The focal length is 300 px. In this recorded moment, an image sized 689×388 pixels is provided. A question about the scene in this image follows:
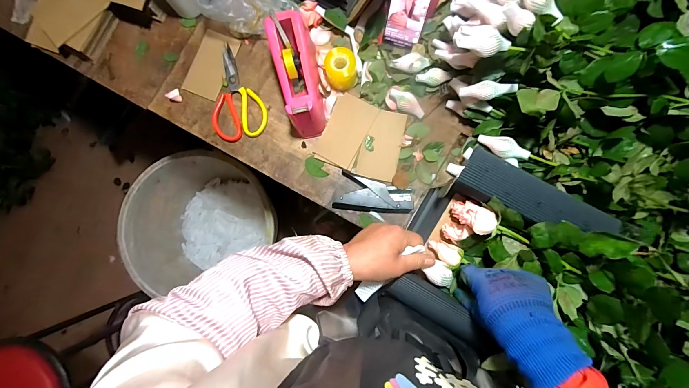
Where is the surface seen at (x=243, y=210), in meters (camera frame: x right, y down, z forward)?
(-0.434, 0.070, 1.298)

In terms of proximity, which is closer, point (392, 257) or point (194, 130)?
point (392, 257)

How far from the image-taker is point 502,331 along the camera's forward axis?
340 millimetres

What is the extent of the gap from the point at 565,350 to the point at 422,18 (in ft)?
1.861

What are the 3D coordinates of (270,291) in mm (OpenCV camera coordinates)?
(-87, 114, 353)

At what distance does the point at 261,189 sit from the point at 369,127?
1.867 feet

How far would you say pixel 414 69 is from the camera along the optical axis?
1.956 ft

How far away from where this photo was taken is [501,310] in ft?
1.139

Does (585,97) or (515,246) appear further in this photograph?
(585,97)

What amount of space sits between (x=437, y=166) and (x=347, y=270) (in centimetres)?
32.8

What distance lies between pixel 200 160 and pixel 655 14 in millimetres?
1315

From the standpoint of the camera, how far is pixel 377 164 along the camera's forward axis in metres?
0.600

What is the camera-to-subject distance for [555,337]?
0.316m

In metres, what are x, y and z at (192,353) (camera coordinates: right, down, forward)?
(-0.140, 0.147, 0.277)

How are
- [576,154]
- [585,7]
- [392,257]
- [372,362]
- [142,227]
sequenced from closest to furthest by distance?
[372,362] < [392,257] < [585,7] < [576,154] < [142,227]

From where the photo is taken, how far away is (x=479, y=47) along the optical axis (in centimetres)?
44.3

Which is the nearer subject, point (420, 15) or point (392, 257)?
point (392, 257)

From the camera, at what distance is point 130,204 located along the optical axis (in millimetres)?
1087

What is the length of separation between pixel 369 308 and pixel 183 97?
0.571 metres

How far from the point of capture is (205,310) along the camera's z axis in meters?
0.319

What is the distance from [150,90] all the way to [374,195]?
528 millimetres

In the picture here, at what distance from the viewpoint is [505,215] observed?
0.401m

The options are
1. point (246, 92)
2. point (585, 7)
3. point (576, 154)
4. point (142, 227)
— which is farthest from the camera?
point (142, 227)
